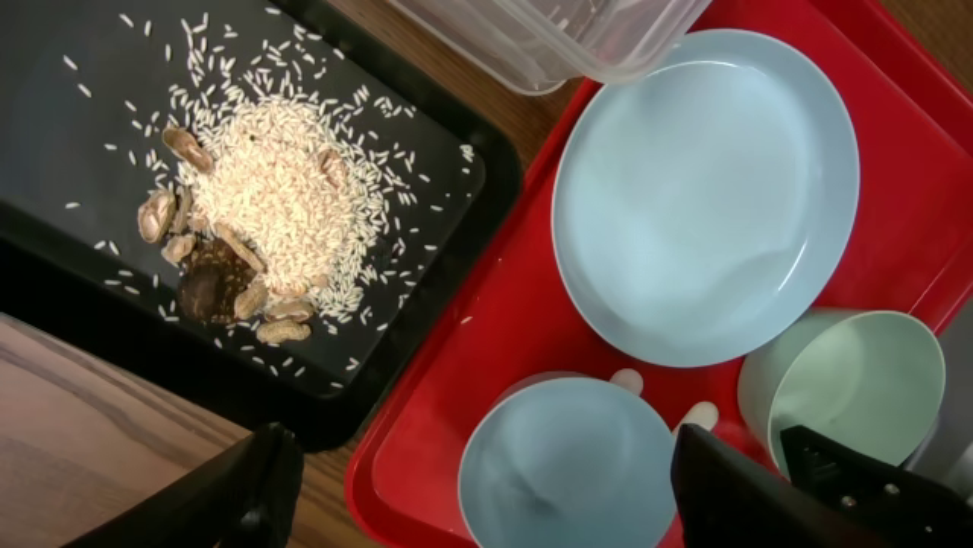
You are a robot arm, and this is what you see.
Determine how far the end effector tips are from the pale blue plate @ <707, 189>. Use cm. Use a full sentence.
Measured at the fingertips, my distance to the pale blue plate @ <707, 189> is 24.8 centimeters.
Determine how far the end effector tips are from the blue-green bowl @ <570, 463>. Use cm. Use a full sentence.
Measured at the fingertips, my distance to the blue-green bowl @ <570, 463> is 23.9 centimeters.
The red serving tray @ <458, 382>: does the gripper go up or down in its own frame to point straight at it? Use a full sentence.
In the end effector's frame, pointing straight at the red serving tray @ <458, 382> requires the gripper to move down.
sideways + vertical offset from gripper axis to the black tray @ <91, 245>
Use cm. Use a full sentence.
To line the gripper up with the black tray @ <91, 245> in its own frame, it should move 19.6 centimeters to the left and 2.1 centimeters down.
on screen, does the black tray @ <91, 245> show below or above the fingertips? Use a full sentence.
In the image, the black tray @ <91, 245> is above the fingertips.
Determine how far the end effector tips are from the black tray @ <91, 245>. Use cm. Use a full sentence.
Measured at the fingertips, my distance to the black tray @ <91, 245> is 25.0 centimeters.
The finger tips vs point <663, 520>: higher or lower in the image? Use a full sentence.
In the image, the finger tips appear higher than point <663, 520>.
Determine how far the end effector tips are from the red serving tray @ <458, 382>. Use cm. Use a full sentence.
Measured at the fingertips, my distance to the red serving tray @ <458, 382> is 20.2 centimeters.
